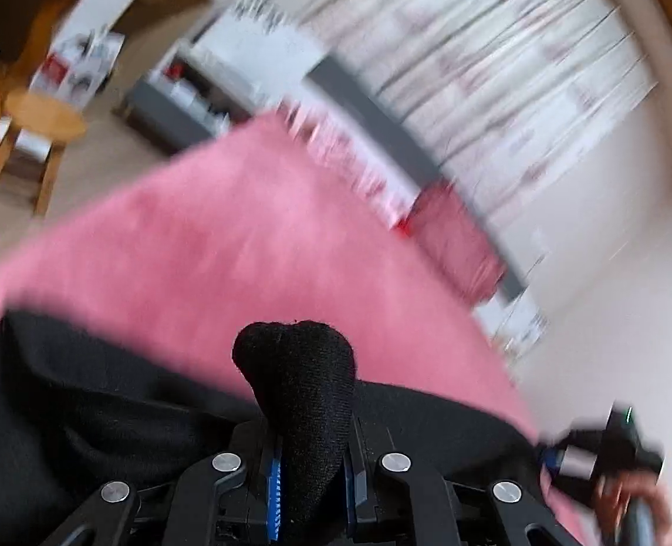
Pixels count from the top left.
Q: Which of point column 403, row 44 and point column 577, row 233 is at the greater distance from the camera?
A: point column 577, row 233
Q: Using depth, how far is point column 375, row 186 from point column 403, row 44 in m? No need to be exact. Leave out the unit.
A: 0.8
Q: camera to point column 375, row 186 distance pls
(Unit: m) No need to be exact. Leave out the unit.
A: 1.6
Q: Which one is closer to the lens, point column 104, row 218 or point column 222, row 31, in this image?
A: point column 104, row 218
Q: Is point column 183, row 60 more distant from the camera than 0.8 meters? Answer yes or no.
A: Yes.
Q: Estimate the camera's range to point column 269, row 100. (Unit: m) No need to be exact. Leave out the unit.
A: 1.6
Q: If you measured straight from point column 577, row 233 to point column 269, row 100 with a ruler, what would you get in m? No need to be exact. Leave out the unit.
A: 2.1
